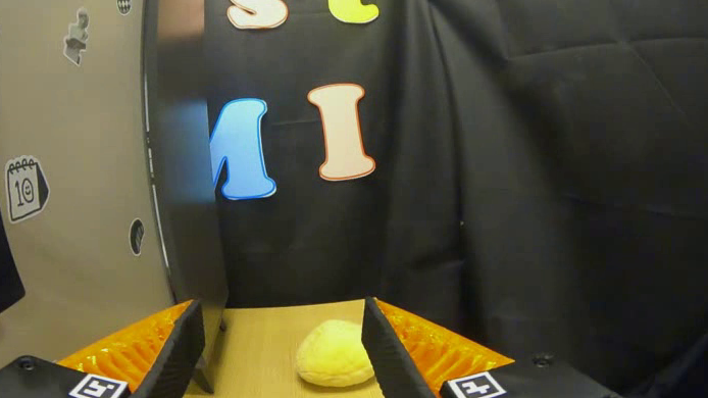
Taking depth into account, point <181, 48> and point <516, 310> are 1002 millimeters apart.
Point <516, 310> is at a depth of 765 millimeters.
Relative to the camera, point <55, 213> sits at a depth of 145 millimeters.
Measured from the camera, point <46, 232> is 134 millimeters away.
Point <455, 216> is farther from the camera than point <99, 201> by 675 millimeters.
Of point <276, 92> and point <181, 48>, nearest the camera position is point <181, 48>.
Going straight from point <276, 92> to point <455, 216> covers 613 millimeters.
